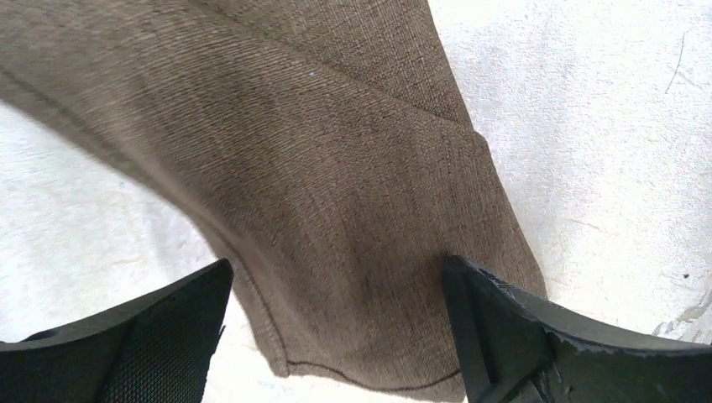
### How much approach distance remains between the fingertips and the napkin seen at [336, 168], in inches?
0.8 in.

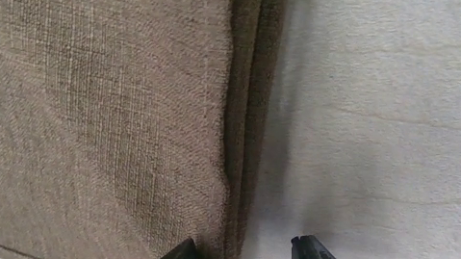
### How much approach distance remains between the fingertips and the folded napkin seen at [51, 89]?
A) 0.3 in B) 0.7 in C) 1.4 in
C

